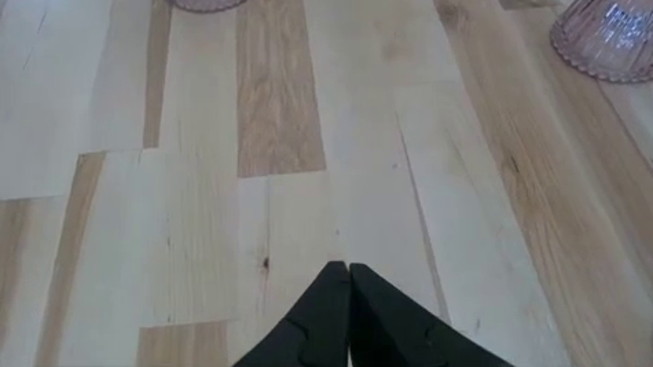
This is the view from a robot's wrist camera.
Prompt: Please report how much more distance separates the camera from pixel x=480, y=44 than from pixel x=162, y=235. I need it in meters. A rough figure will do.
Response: 0.07 metres

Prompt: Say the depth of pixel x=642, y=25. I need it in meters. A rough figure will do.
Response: 0.25 metres

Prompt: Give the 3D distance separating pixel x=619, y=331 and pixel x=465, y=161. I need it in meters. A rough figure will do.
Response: 0.10 metres

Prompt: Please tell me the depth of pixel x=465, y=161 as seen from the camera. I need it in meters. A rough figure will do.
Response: 0.24 metres

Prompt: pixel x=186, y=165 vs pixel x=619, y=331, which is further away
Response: Pixel x=186, y=165

